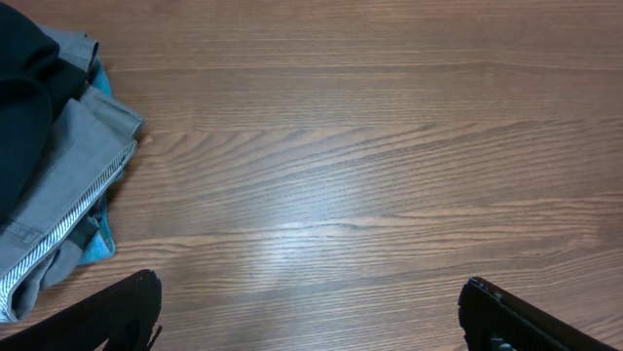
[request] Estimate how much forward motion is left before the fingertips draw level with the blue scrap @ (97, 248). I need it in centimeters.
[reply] 17.2
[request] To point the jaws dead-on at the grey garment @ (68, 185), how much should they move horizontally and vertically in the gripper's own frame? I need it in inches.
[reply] 8.3 to the left, 2.1 down
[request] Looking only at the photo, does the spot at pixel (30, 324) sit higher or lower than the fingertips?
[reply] lower
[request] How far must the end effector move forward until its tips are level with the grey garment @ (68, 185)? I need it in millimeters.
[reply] 169
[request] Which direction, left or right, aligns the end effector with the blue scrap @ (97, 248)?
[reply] left
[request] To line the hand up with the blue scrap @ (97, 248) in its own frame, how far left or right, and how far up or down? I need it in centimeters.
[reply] 20.8 to the left, 12.5 down
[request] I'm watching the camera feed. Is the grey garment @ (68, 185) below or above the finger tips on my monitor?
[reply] above
